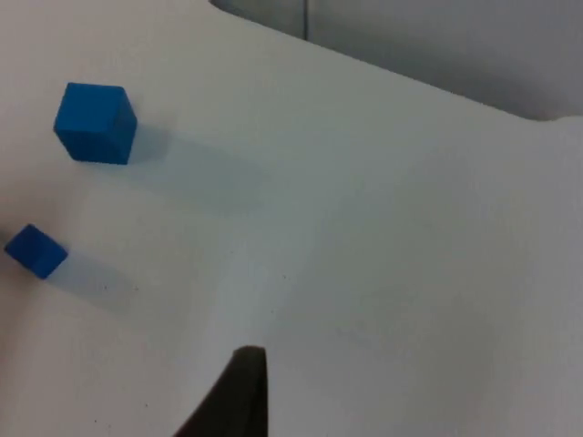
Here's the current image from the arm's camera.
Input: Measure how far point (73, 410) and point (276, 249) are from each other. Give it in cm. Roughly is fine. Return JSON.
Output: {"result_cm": 20}
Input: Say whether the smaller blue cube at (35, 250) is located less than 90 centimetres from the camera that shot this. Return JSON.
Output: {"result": true}
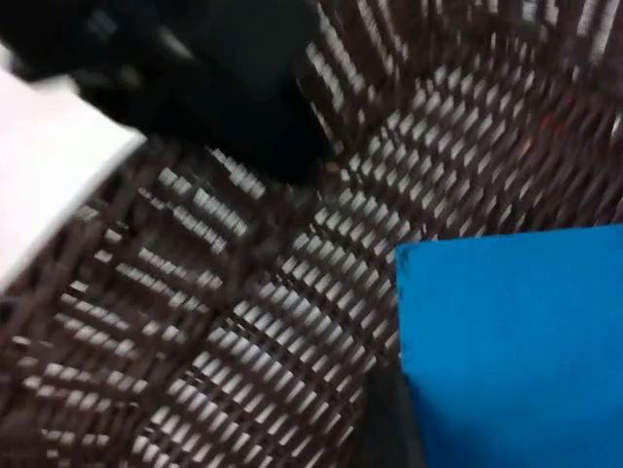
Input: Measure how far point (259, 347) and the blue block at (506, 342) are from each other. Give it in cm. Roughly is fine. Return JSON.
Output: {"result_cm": 13}
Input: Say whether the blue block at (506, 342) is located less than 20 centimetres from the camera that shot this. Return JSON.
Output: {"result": true}
